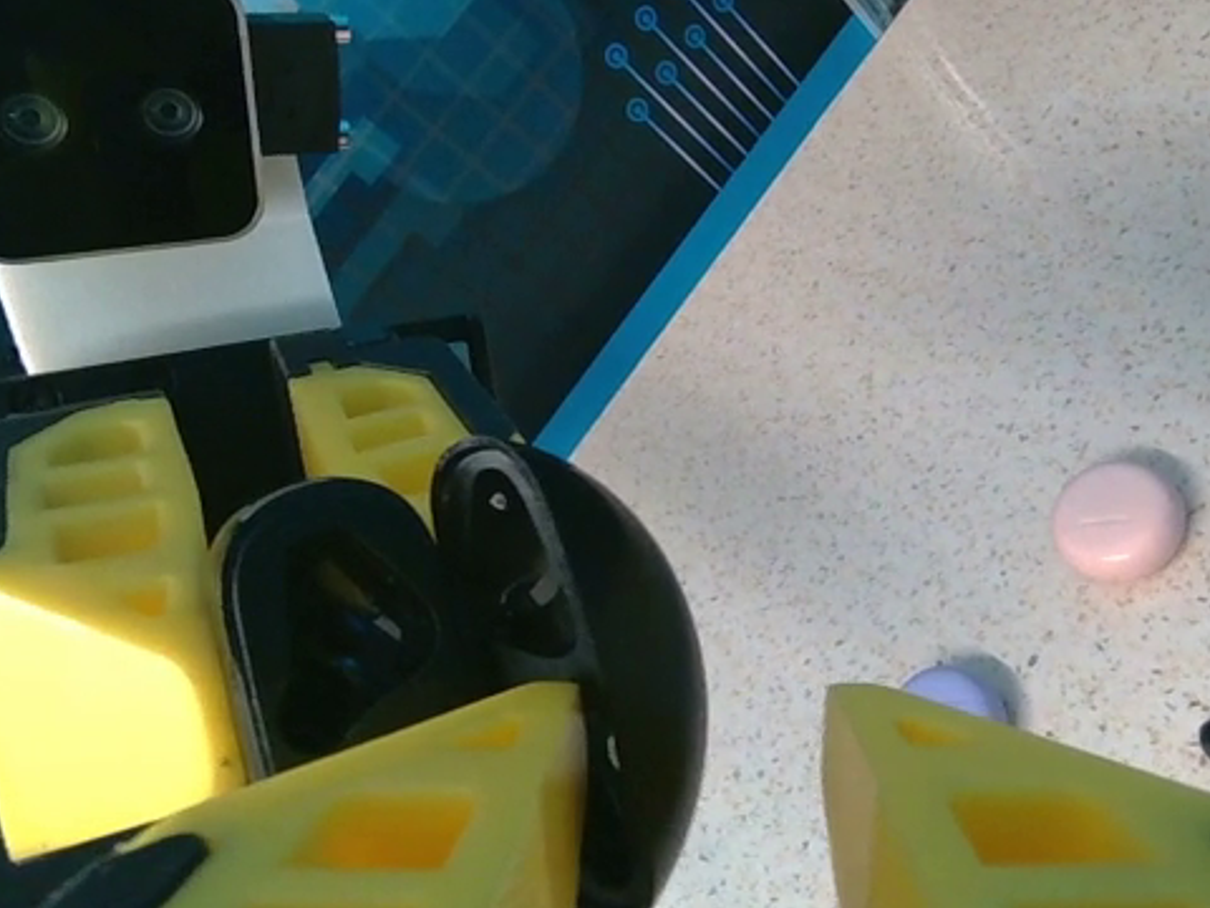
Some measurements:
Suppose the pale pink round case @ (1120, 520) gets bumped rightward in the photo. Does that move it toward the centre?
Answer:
no
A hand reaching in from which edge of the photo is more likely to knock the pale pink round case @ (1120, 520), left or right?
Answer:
right
